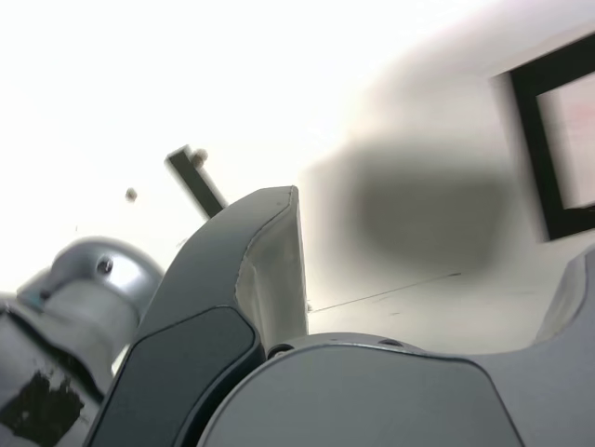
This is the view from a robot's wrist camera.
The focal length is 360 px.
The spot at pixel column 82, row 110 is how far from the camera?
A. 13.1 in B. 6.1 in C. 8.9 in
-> C. 8.9 in
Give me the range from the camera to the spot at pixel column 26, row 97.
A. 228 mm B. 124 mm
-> A. 228 mm
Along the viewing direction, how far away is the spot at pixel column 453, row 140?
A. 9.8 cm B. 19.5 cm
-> B. 19.5 cm
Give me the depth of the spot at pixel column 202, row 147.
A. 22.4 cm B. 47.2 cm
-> A. 22.4 cm
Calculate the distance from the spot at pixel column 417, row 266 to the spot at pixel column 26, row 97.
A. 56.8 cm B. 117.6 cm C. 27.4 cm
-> C. 27.4 cm
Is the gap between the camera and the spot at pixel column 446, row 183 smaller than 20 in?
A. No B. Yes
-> B. Yes
